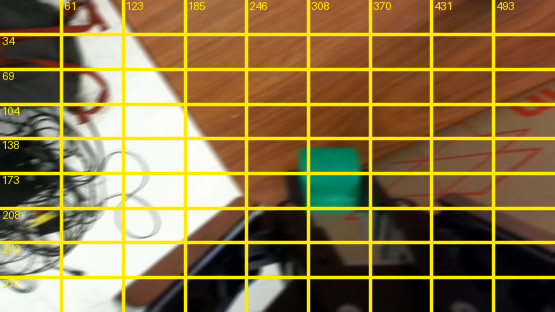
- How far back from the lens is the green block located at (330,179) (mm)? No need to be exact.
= 157
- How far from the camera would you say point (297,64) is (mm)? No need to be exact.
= 255
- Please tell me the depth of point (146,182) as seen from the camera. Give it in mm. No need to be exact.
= 1143
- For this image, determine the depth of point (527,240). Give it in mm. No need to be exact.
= 104
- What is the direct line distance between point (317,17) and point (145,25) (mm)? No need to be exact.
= 132
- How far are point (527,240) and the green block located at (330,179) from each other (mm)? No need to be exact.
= 78
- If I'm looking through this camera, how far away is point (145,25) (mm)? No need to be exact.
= 247
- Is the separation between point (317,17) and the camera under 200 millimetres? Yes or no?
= No
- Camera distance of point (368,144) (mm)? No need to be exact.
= 280
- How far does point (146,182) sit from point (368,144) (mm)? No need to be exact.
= 1028
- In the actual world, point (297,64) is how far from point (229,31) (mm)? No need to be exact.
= 59
